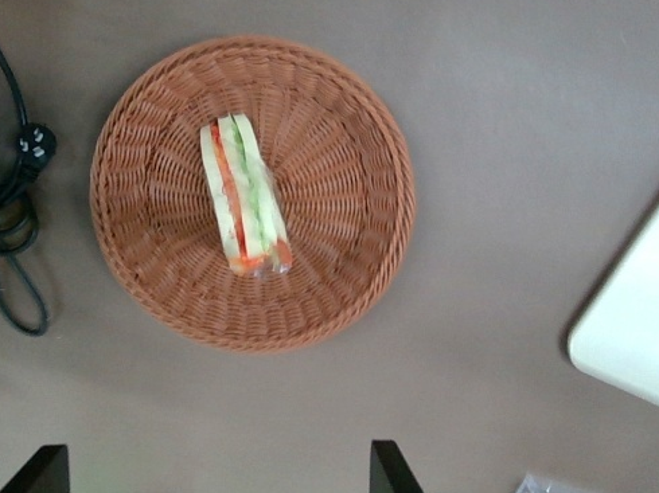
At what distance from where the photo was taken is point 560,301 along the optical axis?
577 millimetres

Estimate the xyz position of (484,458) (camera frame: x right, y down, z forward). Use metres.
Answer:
(0.183, 0.252, 0.628)

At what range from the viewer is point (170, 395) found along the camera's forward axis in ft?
1.898

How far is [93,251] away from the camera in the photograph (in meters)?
0.525

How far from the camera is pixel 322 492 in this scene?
62.7 cm

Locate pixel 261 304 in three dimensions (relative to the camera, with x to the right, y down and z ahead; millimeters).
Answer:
(-70, 59, 527)

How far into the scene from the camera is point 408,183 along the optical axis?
48.1 cm

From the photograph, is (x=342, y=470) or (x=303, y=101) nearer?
(x=303, y=101)

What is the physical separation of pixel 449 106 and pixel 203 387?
1.300 ft

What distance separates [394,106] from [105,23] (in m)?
0.281

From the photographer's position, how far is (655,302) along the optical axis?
0.580m

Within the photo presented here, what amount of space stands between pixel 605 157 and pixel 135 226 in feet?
1.543

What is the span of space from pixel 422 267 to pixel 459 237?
49mm

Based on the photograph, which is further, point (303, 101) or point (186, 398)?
point (186, 398)

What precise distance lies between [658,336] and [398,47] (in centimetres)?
42.1

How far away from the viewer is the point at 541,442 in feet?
2.055

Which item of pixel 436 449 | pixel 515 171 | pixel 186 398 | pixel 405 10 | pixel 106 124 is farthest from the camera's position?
pixel 436 449

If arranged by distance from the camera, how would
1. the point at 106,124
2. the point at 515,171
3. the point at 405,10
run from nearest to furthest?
the point at 106,124
the point at 405,10
the point at 515,171

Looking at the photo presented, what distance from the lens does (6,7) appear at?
0.456 meters

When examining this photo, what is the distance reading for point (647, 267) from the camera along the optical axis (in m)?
0.568

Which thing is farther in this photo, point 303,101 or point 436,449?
point 436,449

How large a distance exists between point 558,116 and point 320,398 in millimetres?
386

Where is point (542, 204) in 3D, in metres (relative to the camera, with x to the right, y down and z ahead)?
(0.216, -0.042, 0.546)
